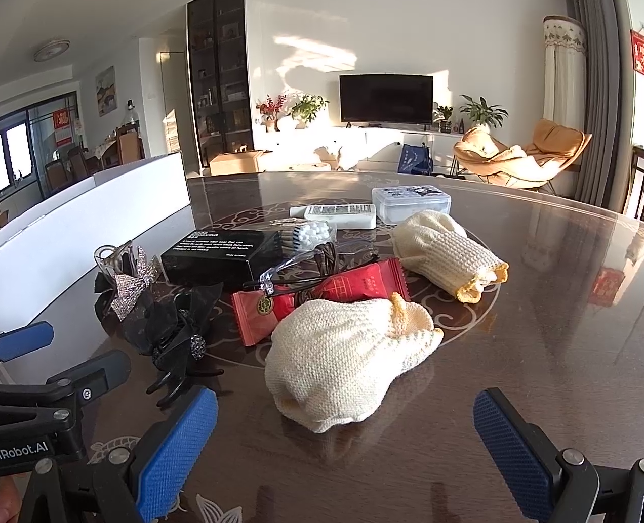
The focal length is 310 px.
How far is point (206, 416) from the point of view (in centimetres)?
9.3

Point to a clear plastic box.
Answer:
(411, 203)

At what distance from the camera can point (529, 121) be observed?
88.49 inches

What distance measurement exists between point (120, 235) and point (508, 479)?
0.519 metres

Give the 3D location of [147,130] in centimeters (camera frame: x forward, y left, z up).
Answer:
(388.5, 263.2, 205.2)

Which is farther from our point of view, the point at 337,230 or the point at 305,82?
the point at 305,82

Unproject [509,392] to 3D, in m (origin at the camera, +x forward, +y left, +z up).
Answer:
(0.144, -0.108, -0.073)

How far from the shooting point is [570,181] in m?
2.059

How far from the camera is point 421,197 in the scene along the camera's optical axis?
407 millimetres

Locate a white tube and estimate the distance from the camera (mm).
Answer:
(340, 213), 384 mm

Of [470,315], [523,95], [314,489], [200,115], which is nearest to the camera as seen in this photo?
[314,489]

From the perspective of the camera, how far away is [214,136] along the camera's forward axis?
11.049 ft

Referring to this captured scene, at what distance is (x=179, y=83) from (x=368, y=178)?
14.317 ft

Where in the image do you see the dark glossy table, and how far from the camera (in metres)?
[565, 357], 0.159 metres

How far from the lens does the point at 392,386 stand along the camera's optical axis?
0.530 ft

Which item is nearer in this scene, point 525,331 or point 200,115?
point 525,331

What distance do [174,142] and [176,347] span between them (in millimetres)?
4962

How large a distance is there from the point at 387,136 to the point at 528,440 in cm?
295.9

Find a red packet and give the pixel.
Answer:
(328, 296)

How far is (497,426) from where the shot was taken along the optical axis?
0.253 ft

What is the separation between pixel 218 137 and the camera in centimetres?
335.1
